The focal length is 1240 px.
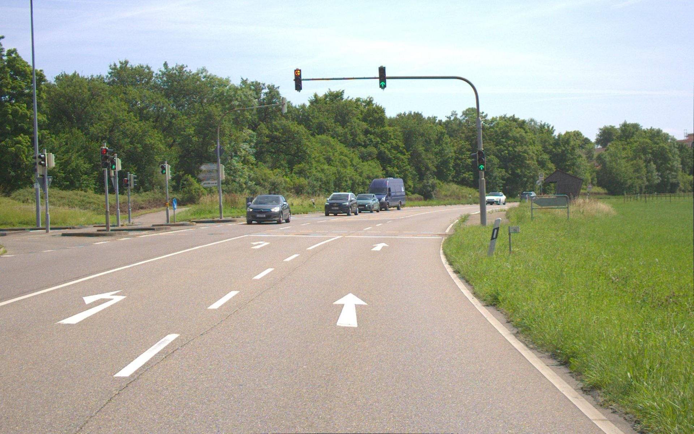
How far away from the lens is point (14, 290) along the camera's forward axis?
1924 cm

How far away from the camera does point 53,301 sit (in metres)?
17.5

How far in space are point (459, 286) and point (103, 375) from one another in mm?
11241

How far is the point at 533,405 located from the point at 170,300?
9.26 meters

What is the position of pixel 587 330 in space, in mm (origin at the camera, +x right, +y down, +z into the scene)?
(2260, 1095, 11551)

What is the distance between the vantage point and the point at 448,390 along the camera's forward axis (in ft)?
32.4

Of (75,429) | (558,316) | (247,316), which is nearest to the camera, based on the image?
(75,429)

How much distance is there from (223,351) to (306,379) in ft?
5.92

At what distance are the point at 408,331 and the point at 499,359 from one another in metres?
2.47

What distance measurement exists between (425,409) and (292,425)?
3.79 ft

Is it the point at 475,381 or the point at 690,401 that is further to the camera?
the point at 475,381

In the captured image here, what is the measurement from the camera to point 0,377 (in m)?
10.3

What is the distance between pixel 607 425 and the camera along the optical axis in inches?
331

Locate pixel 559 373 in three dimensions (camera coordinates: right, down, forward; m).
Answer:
(1.90, 1.41, 10.94)

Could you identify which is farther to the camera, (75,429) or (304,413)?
(304,413)

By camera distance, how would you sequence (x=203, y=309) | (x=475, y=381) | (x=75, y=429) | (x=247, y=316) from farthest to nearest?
(x=203, y=309), (x=247, y=316), (x=475, y=381), (x=75, y=429)

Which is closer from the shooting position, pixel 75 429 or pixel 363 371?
pixel 75 429

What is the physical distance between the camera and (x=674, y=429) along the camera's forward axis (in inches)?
307

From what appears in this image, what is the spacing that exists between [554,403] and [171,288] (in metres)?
11.4

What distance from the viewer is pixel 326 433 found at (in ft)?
26.3

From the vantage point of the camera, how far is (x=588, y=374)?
1051 cm

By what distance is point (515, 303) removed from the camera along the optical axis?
1690 cm

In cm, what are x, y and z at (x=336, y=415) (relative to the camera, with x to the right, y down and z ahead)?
(-6, 141, 870)
